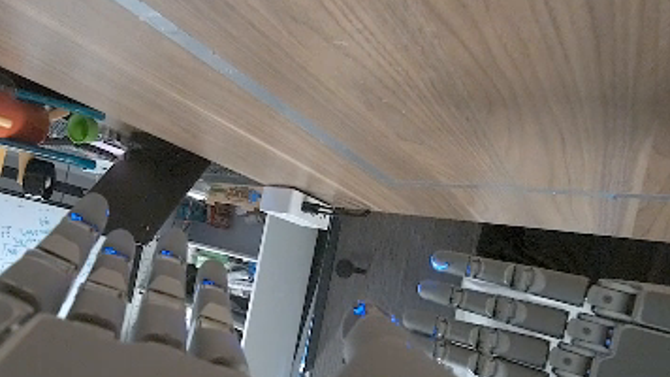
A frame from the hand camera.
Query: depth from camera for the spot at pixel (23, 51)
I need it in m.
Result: roughly 0.344 metres
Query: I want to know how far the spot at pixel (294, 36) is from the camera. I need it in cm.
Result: roughly 26.9 centimetres
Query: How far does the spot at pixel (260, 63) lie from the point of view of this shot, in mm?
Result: roughly 306 millimetres
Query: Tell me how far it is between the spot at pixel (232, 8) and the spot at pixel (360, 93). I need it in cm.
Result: roughly 12.0 centimetres
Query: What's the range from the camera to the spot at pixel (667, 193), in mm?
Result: roughly 447 millimetres
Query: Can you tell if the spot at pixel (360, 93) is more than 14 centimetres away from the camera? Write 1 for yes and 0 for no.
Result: 1
